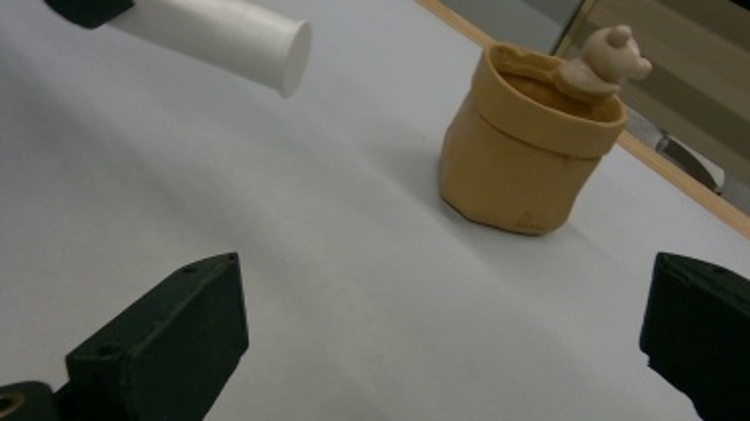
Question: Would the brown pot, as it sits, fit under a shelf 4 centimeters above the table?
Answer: No.

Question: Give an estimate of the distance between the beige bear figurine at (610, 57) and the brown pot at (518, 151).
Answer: Roughly 6.5 centimeters.

